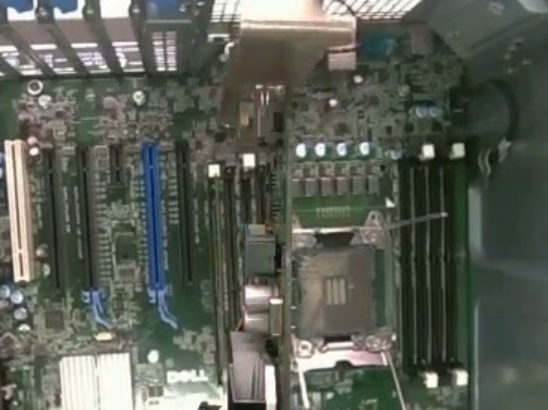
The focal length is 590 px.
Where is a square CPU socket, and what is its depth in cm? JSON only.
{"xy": [337, 295], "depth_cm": 38.7}
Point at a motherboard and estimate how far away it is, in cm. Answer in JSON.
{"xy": [128, 214], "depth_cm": 37.4}
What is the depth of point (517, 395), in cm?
34.2
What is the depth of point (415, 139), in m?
0.381
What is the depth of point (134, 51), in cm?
31.4
